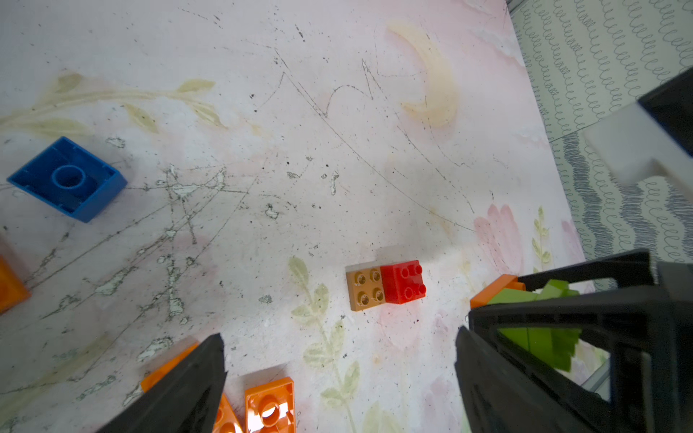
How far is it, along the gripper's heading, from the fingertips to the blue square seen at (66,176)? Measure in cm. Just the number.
6.7
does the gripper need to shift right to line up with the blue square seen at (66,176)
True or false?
False.
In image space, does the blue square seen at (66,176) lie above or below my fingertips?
Above.
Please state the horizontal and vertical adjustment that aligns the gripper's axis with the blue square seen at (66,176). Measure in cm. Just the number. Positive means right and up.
[-15.4, 4.3]
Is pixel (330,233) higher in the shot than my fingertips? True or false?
True.
